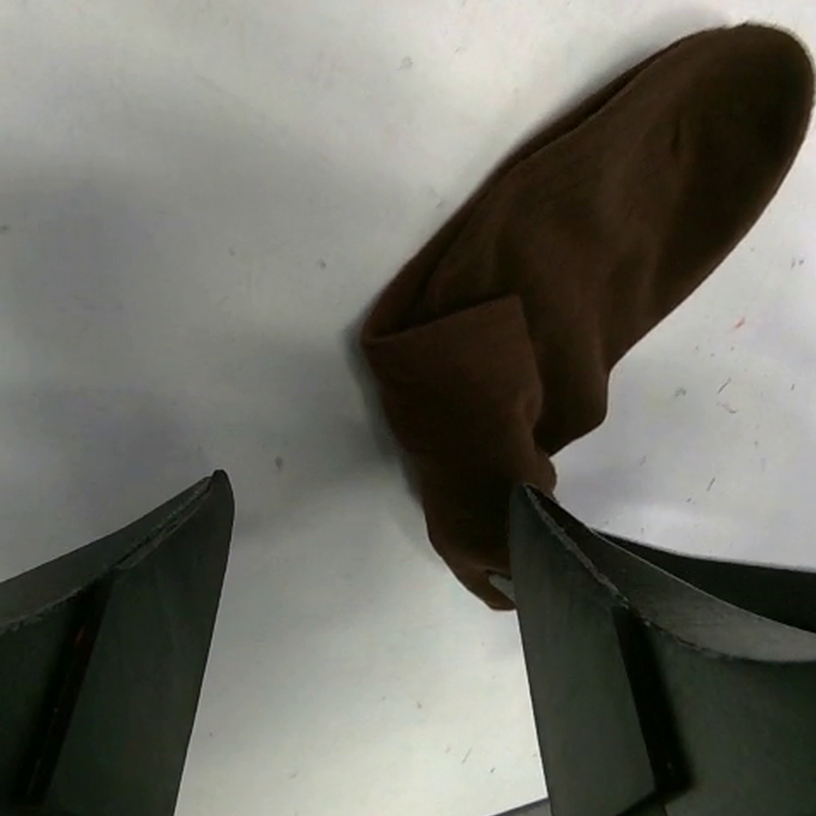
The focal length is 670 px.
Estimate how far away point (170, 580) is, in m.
0.11
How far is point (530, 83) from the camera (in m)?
0.17
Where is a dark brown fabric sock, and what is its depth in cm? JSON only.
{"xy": [496, 338], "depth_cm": 16.9}
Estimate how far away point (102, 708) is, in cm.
8.5
